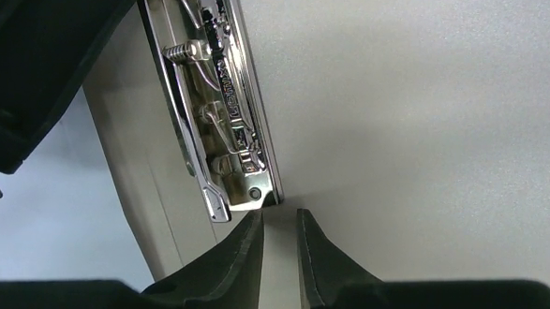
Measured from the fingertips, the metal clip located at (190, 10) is 0.088 m away.
